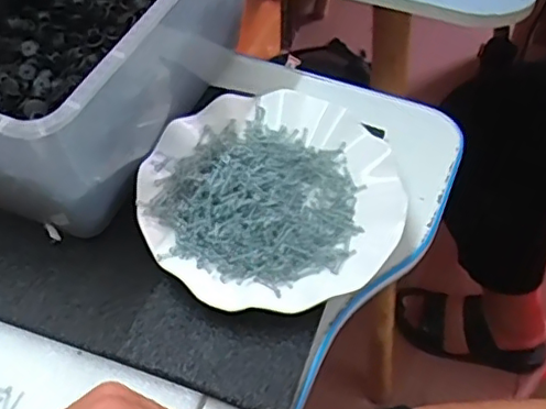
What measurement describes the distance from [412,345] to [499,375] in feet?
0.485

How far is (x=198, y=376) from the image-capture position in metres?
0.396

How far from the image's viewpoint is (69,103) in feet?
1.092

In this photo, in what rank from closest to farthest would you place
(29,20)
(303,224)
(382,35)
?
(303,224), (29,20), (382,35)

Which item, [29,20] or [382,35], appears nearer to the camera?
[29,20]

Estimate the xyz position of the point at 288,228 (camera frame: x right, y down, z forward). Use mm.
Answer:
(11, 16, 438)

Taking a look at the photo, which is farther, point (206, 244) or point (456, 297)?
point (456, 297)

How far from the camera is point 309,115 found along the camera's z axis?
503 millimetres

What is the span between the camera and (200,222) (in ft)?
1.418

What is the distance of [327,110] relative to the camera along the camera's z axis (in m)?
0.500

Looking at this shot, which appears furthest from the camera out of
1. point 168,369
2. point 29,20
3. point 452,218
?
point 452,218

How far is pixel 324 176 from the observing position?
47.9 centimetres

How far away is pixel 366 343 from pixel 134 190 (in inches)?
27.48

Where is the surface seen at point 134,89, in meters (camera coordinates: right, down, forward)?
(-0.088, -0.073, 0.407)

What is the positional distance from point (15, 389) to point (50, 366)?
0.077ft

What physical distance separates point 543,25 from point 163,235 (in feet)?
3.125

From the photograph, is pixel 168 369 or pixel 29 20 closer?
pixel 168 369

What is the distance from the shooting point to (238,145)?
483mm

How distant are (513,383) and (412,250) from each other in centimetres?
72.7

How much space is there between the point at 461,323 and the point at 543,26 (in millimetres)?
542

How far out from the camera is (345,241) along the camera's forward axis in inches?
17.30

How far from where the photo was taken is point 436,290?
1114mm

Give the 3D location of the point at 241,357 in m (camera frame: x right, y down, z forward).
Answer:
(-0.020, 0.096, 0.403)
